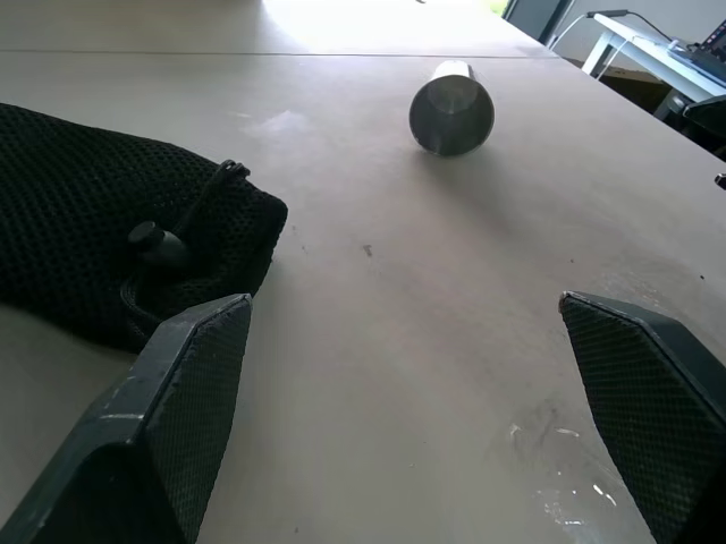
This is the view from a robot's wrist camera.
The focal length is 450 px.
The metal cup measures 58 millimeters across.
The straight-line distance between the metal cup at <452, 108> and the black drawstring pouch at <79, 186> is 236 millimeters.
